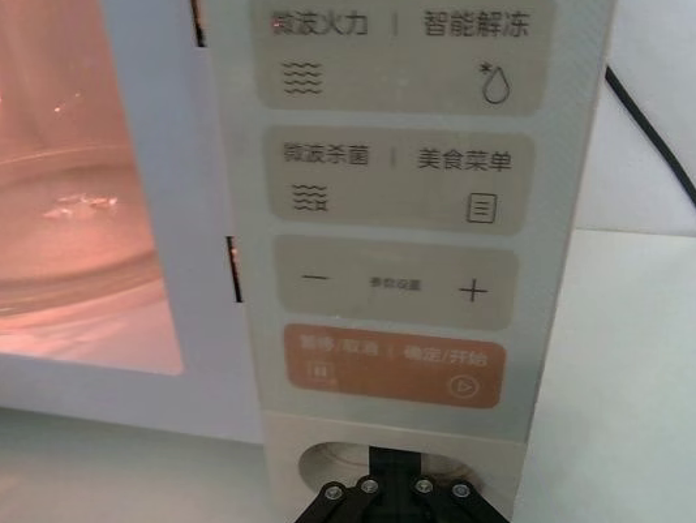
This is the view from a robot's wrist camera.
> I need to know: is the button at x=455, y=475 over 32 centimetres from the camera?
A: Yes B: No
B
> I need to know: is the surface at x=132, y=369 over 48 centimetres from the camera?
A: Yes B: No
B
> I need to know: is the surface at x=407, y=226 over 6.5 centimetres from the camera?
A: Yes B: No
A
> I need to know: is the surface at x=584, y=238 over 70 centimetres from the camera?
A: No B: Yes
A
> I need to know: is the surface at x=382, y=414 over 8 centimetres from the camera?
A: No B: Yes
B
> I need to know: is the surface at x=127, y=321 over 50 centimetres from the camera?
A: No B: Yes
A
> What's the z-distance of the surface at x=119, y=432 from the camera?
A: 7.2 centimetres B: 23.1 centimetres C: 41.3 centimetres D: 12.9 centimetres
B
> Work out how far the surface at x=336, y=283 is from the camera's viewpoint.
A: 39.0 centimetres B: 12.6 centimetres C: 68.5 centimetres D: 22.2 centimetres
B
